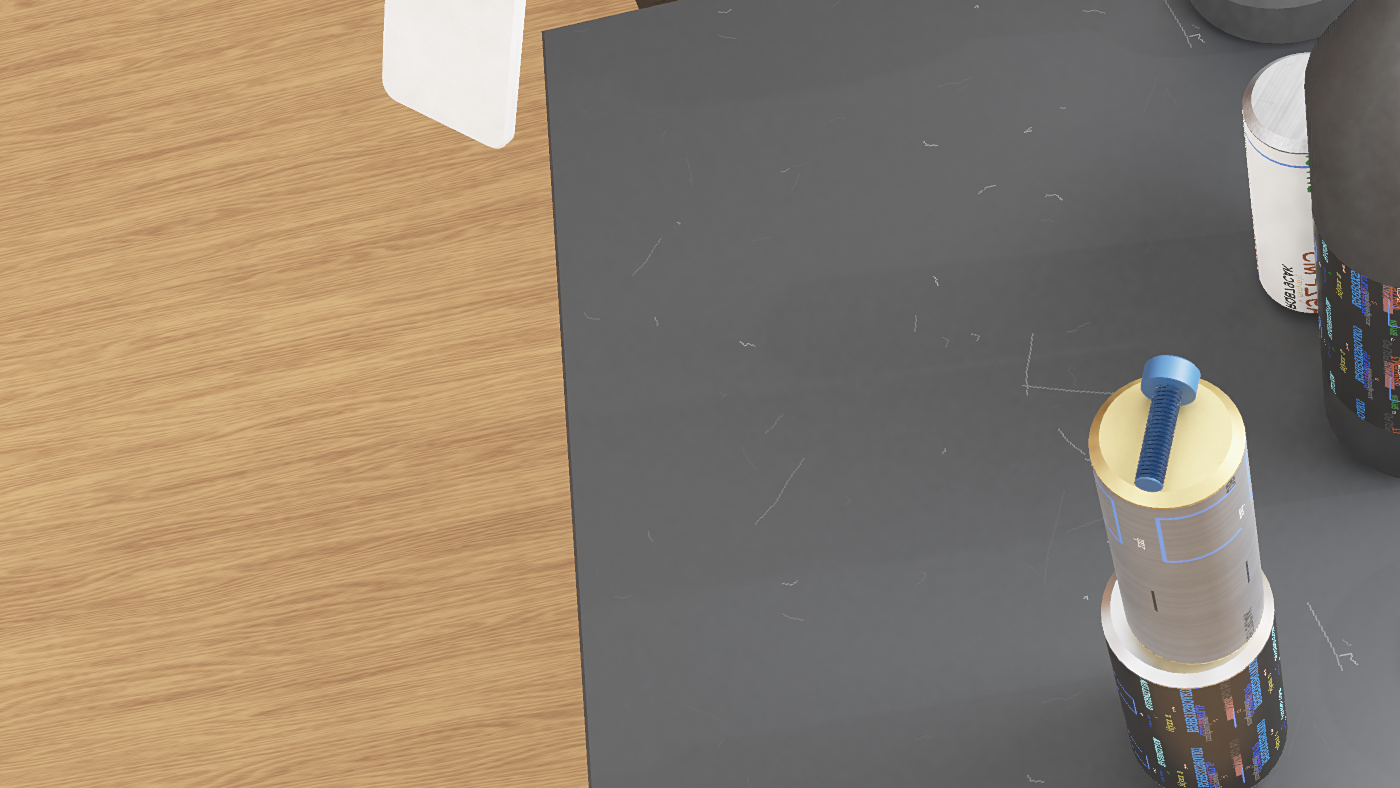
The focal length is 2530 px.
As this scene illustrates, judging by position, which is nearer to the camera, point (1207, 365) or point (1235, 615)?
point (1235, 615)

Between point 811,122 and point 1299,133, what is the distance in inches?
12.06

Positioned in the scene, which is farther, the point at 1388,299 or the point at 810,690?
the point at 810,690

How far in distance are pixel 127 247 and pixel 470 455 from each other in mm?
441

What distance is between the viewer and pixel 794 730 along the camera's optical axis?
112.0 centimetres

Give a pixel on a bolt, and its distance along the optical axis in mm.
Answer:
(1166,399), 851 mm

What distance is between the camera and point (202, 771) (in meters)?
2.041

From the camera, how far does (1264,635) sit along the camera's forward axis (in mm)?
962

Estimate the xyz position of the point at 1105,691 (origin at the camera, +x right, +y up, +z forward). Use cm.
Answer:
(17.6, -12.9, 109.5)

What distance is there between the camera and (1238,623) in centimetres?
93.7

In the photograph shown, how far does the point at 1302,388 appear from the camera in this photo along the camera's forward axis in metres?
1.147

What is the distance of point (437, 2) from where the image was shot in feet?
3.564

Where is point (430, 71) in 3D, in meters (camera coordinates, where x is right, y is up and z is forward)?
(-0.119, 0.142, 1.114)

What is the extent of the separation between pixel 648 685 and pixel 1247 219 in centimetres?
36.0

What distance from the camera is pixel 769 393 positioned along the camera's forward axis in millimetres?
1214

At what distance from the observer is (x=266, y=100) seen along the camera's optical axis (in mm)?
2402

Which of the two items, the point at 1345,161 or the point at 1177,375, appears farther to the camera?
the point at 1345,161

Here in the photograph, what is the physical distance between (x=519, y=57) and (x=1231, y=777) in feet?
1.397
